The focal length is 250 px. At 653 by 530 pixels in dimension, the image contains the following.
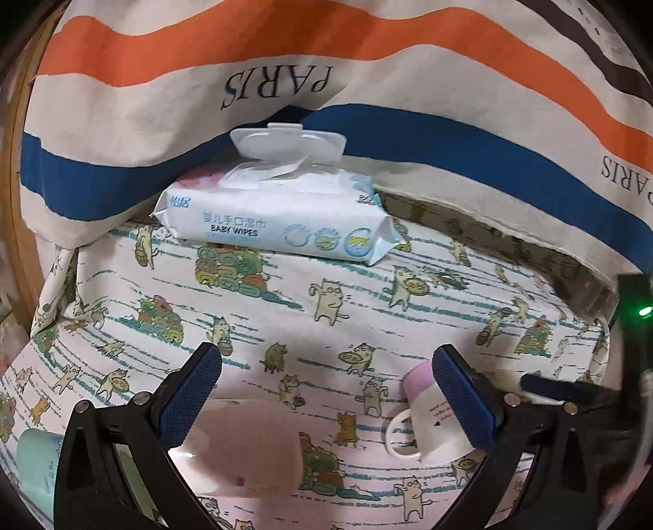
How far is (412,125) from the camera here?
20.9 cm

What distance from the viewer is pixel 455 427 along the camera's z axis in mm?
168

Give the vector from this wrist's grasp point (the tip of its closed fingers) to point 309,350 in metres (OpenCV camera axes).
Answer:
(-0.017, 0.051, 0.134)

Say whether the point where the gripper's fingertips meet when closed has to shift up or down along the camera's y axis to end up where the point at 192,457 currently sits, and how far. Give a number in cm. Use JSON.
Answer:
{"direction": "down", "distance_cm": 7.6}

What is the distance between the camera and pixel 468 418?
68mm

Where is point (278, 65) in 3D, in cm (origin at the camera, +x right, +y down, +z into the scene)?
(-4.0, -17.7, 15.8)

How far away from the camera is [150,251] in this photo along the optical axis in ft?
0.695

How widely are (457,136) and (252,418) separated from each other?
317 millimetres

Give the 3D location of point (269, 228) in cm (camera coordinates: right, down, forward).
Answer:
(-4.3, -3.4, 18.9)

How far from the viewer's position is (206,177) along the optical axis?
0.197 metres

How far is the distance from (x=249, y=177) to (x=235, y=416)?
0.190m

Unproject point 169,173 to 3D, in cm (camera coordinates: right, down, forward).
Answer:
(-13.7, -8.7, 17.8)

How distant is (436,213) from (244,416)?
0.353m

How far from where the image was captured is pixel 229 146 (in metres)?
0.214

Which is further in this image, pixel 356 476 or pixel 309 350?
pixel 309 350

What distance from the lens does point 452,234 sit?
1.117ft

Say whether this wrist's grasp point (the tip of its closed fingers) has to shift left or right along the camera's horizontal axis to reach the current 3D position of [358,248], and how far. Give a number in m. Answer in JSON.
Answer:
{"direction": "right", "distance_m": 0.028}

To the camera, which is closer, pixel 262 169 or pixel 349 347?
pixel 262 169

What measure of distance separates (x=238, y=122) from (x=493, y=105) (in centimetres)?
26.0

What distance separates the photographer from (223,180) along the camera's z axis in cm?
19.7

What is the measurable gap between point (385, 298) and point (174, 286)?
21.6 cm

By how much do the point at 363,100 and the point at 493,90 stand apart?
147 millimetres

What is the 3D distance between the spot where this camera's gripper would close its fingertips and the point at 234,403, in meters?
0.088

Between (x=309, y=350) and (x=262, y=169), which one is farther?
(x=309, y=350)

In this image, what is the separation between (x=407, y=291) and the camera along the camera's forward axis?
0.224 meters
